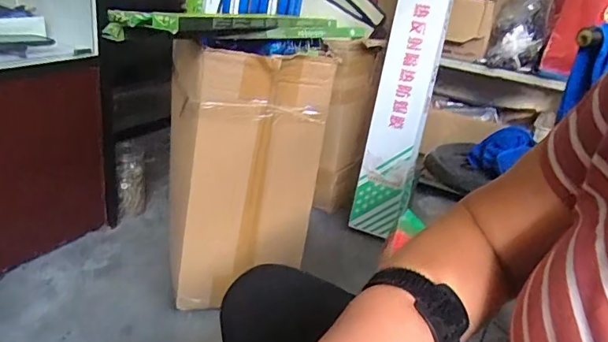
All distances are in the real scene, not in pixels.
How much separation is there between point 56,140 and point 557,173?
120.4cm

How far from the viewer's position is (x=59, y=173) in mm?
1309

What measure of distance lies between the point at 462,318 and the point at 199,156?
26.69 inches

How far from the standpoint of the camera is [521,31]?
143.0 centimetres

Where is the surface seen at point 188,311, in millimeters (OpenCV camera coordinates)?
(-250, 304, 1039)

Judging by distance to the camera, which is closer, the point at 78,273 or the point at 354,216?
the point at 78,273

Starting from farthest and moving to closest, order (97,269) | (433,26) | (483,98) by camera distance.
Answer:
(483,98), (433,26), (97,269)

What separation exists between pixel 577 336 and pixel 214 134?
29.16 inches

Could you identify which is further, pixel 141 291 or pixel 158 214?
pixel 158 214

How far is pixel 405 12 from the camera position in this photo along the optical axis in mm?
1252

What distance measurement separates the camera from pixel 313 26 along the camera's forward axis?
1035 mm

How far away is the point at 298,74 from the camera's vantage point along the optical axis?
892mm

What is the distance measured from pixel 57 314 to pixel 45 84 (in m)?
0.487

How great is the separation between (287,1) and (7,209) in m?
0.913

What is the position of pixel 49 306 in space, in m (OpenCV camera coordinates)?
(-0.529, 0.282, 0.996)

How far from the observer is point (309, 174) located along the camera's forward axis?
1.001 meters

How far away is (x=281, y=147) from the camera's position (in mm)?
944

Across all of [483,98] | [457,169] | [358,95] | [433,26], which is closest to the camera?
[457,169]

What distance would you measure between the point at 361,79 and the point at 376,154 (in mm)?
223

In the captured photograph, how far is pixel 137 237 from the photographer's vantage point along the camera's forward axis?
1.248 meters

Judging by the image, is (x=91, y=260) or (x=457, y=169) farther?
(x=91, y=260)

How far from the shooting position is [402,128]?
4.366 ft

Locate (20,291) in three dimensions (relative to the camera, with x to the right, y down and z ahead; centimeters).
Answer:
(-61.3, 26.1, 103.6)
